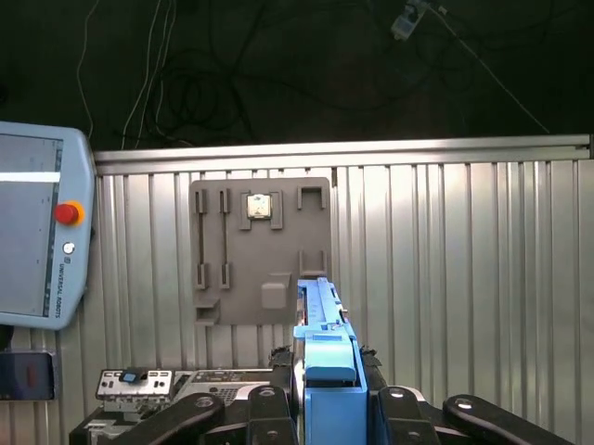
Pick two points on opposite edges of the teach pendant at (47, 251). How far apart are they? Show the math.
Real span ≈ 29.5 cm
Opposite edges: (47, 126), (47, 329)
Span in the image = 329 - 126 = 203 px
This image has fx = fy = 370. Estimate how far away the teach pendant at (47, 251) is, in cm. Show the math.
Distance = focal length * real span / span in the image = 370 * 29.5 / 203 = 53.8 cm
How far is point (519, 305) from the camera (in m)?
0.55
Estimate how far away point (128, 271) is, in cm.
56.1
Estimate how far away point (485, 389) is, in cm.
55.0
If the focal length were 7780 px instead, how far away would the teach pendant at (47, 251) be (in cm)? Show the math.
Distance = focal length * real span / span in the image = 7780 * 29.5 / 203 = 1130.6 cm
